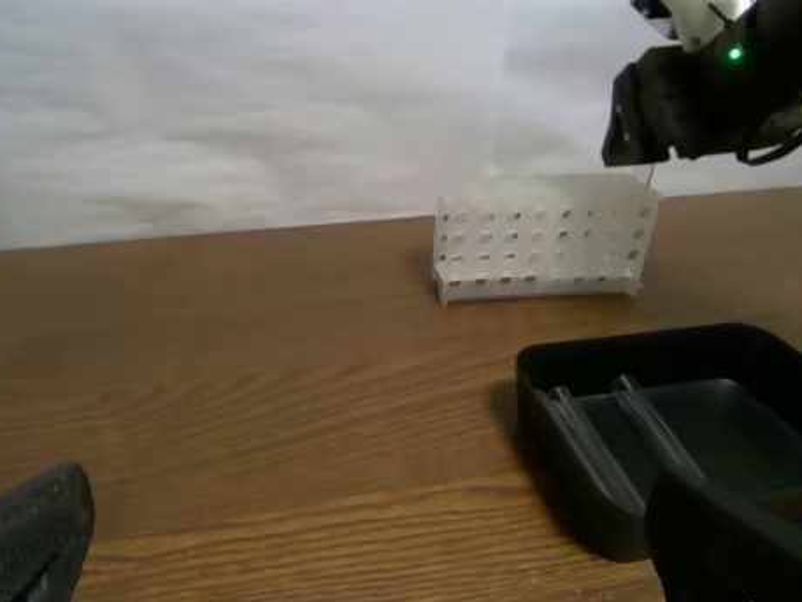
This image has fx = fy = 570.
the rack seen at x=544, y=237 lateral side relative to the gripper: Right
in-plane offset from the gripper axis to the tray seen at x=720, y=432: Right 21.5 centimetres, then down 16.2 centimetres
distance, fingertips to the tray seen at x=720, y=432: 34.2 centimetres
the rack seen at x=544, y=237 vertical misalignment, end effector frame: Down 10.0 centimetres
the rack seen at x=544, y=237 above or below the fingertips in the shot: Above
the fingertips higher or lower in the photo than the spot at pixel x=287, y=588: Higher
